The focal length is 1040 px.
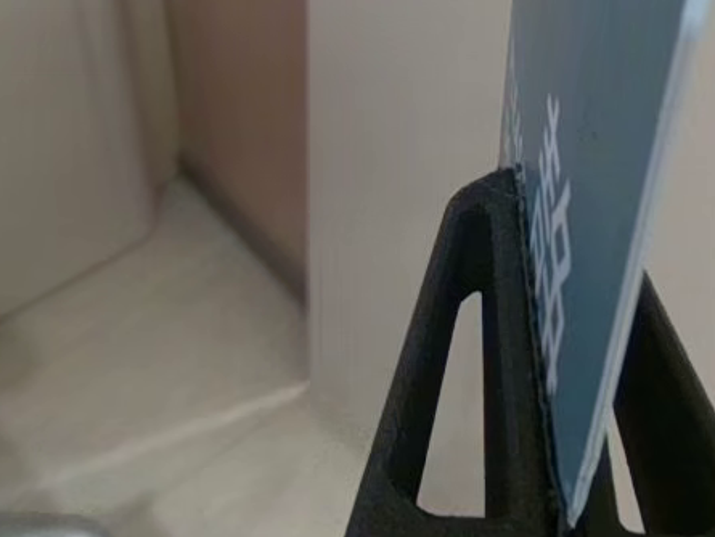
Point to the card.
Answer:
[617,36]

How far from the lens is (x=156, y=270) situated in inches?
44.23

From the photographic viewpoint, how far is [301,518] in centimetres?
96.3

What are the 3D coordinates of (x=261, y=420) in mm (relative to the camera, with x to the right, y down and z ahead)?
(-91, 148, 1020)

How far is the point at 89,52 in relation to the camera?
949 mm

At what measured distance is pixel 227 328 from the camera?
1.077 m

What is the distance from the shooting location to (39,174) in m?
1.005

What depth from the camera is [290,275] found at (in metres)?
1.098

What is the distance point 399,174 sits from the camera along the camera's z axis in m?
0.669

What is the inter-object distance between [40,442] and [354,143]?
21.03 inches

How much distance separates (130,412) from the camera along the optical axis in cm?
104.8

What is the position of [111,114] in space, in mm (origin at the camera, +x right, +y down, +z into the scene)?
(-235, -148, 1017)

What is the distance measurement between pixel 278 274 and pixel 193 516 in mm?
266

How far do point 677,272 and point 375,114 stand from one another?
22.9 centimetres
